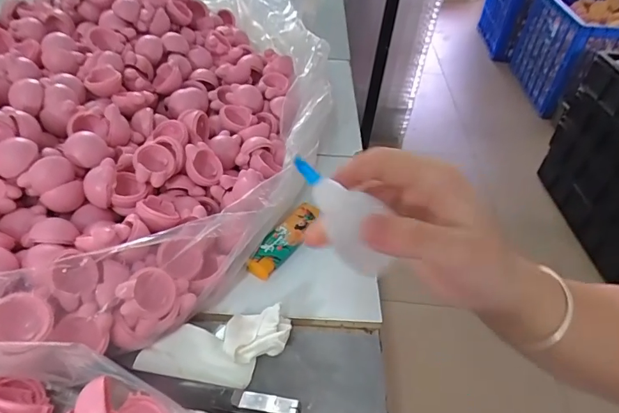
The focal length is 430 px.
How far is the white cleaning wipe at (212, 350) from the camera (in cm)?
25.8
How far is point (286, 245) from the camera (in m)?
0.317
